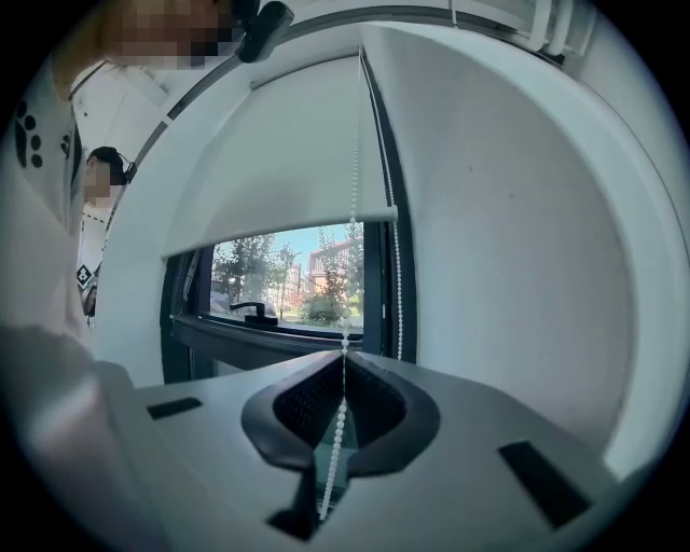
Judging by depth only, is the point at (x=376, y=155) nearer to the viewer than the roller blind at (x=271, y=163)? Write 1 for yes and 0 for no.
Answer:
1
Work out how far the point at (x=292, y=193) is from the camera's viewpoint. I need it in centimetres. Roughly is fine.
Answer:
29 cm
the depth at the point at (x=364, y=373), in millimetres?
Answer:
80 mm
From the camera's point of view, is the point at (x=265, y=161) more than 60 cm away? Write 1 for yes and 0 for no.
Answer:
0
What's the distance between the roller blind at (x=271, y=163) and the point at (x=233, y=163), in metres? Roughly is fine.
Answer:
0.16 m
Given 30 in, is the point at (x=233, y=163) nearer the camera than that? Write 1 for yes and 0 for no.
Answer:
1
